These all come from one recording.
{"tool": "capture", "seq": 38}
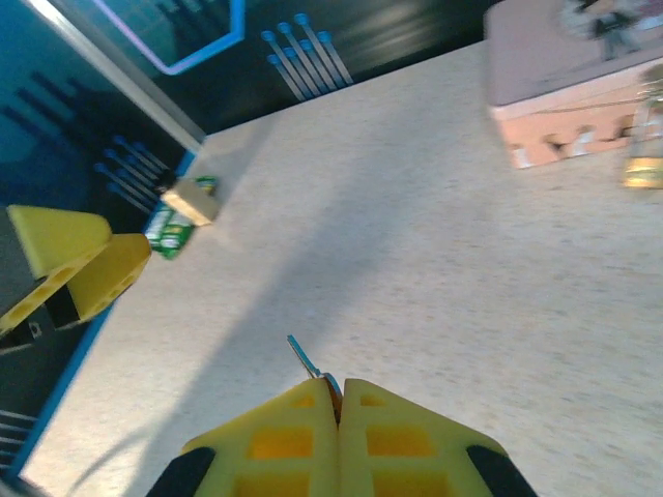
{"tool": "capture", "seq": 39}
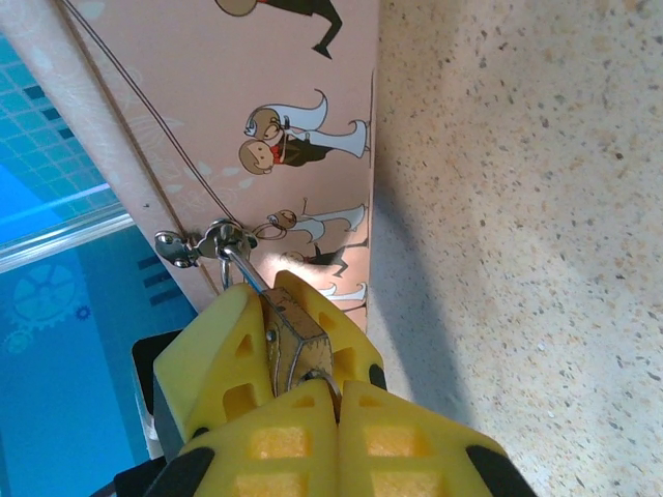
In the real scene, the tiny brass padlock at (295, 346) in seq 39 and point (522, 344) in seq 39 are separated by 15 centimetres, point to point.
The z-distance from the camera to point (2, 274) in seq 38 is 17 centimetres.
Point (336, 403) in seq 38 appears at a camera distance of 8 centimetres.
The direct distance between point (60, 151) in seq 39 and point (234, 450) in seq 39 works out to 80 centimetres.
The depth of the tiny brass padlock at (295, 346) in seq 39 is 10 centimetres.
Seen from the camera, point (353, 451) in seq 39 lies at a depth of 6 centimetres.
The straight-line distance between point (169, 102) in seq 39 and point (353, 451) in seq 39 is 11 centimetres.
